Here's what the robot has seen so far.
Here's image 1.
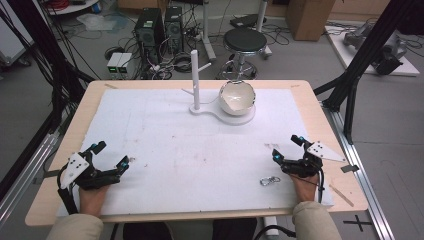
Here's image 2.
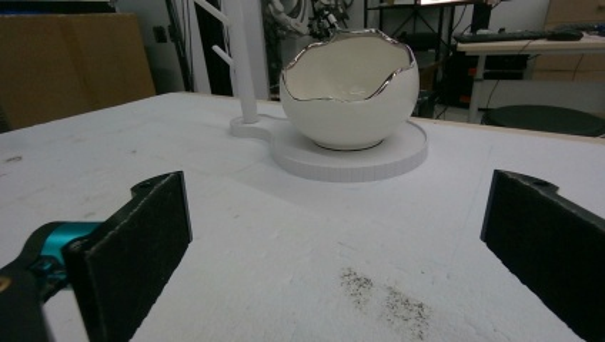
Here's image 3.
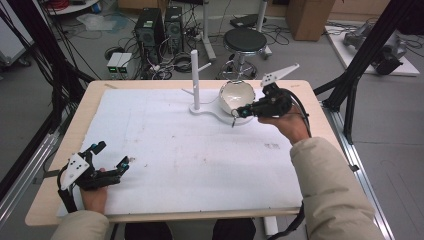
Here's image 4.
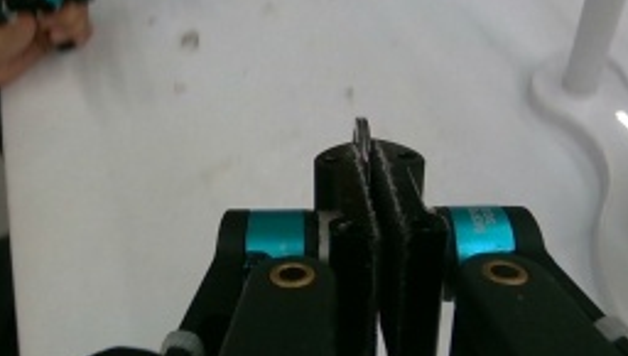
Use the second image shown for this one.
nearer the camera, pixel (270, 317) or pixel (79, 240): pixel (79, 240)
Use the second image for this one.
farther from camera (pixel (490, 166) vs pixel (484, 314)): pixel (490, 166)
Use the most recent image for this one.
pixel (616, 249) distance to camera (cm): 27.6
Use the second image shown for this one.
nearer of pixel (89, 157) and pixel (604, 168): pixel (604, 168)
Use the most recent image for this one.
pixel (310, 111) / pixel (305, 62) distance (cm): 5.0
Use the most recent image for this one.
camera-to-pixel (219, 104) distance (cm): 39.8
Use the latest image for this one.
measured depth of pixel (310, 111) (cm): 37.8
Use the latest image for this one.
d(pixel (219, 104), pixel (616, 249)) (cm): 27.4
